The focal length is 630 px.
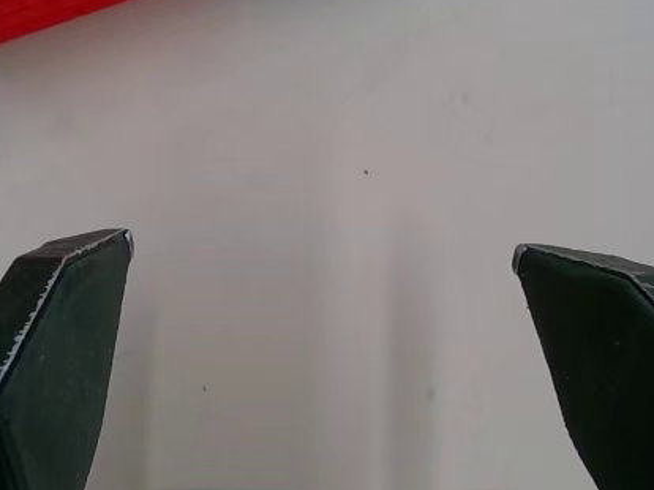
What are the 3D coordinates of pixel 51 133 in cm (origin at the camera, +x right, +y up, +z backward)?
(-6.8, 2.7, -14.8)

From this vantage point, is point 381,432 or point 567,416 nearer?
point 567,416

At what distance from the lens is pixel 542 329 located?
100 mm

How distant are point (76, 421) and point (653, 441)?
0.221 ft

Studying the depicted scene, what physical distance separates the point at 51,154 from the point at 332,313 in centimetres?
8.3

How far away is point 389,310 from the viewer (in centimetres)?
17.9

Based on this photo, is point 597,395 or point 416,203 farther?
point 416,203

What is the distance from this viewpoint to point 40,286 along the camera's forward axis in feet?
0.222

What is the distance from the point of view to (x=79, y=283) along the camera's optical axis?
0.244 feet

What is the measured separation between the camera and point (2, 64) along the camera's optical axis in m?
0.145

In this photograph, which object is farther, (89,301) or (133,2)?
(133,2)

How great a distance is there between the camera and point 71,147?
0.149 meters

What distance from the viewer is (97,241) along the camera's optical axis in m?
0.087

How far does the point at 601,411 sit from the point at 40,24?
144 mm

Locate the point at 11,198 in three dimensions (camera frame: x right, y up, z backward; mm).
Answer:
(-75, 11, -143)

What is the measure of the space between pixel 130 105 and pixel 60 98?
17 mm

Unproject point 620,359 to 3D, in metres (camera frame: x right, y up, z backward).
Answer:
(0.035, -0.014, -0.079)

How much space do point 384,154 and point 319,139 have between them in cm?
2.1

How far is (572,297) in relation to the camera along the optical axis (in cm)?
8.9

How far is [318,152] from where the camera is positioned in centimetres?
17.6
